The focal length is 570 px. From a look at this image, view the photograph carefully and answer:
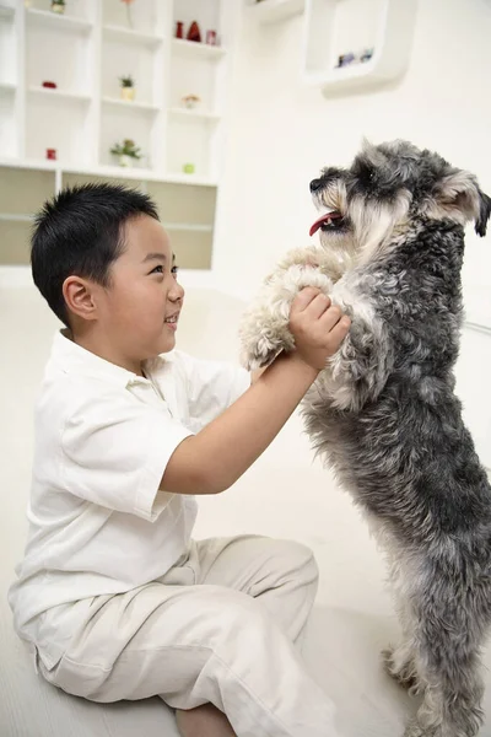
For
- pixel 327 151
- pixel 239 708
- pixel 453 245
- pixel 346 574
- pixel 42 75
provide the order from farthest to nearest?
pixel 42 75, pixel 327 151, pixel 346 574, pixel 453 245, pixel 239 708

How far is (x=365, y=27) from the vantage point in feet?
10.8

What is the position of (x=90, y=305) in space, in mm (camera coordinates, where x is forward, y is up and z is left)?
(1047, 116, 286)

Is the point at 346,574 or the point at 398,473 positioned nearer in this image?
the point at 398,473

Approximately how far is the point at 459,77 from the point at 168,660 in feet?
9.19

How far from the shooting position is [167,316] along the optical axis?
1.09m

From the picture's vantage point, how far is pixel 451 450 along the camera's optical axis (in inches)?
40.4

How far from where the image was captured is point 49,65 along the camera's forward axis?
173 inches

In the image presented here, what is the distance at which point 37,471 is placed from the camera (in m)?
1.04

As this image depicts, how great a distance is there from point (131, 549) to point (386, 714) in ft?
2.05

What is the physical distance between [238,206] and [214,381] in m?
3.79

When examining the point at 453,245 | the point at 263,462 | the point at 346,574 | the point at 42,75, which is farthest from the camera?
the point at 42,75

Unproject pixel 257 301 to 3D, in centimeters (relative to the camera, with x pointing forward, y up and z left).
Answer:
(99, 12, -2)

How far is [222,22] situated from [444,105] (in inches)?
110

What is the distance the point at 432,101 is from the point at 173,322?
2.42m

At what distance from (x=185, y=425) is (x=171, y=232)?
408 centimetres

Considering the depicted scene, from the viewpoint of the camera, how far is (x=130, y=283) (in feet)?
3.38

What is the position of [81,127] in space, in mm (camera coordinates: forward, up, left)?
(4648, 1971, 1339)

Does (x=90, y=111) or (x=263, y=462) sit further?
(x=90, y=111)

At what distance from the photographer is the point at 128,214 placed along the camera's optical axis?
41.8 inches

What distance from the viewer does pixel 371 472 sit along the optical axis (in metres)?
1.04

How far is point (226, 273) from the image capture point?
5090mm

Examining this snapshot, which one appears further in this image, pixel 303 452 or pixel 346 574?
pixel 303 452
